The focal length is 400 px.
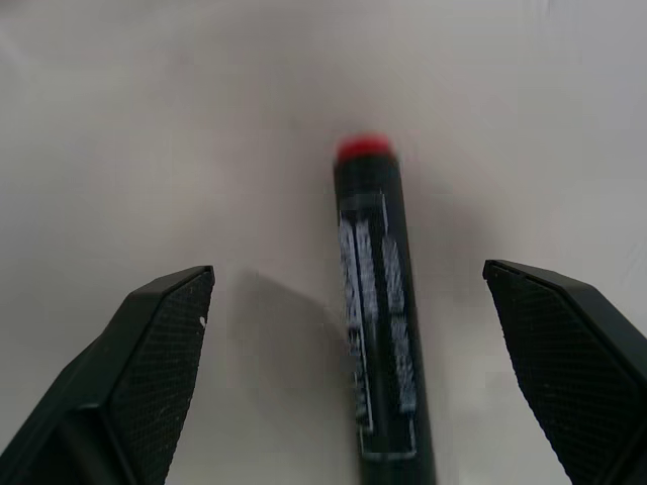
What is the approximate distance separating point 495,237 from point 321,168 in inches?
2.23

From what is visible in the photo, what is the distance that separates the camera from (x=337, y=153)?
126 millimetres

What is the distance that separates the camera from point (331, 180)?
0.125m

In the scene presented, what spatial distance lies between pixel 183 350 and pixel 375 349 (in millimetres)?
47

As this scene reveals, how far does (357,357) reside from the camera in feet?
0.339

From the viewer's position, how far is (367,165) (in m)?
0.112

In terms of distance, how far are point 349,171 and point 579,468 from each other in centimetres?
8.3

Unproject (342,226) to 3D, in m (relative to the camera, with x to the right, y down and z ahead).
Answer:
(0.007, -0.004, 0.113)

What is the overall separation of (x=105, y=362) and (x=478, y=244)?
3.93 inches

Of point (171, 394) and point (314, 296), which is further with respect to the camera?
point (314, 296)

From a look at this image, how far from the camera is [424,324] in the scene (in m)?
0.112

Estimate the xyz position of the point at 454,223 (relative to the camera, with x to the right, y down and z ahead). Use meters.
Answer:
(0.041, -0.005, 0.119)

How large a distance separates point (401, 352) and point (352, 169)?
0.169 feet

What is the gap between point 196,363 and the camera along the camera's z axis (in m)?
0.088

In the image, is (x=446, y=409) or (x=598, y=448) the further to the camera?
(x=446, y=409)

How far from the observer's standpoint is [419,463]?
9.5 cm

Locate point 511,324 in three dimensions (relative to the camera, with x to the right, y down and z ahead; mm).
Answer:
(43, 18, 88)

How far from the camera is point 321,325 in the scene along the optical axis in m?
0.114

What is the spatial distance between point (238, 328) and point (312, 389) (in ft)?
0.086

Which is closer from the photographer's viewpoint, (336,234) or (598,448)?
(598,448)

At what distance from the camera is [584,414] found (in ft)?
0.212
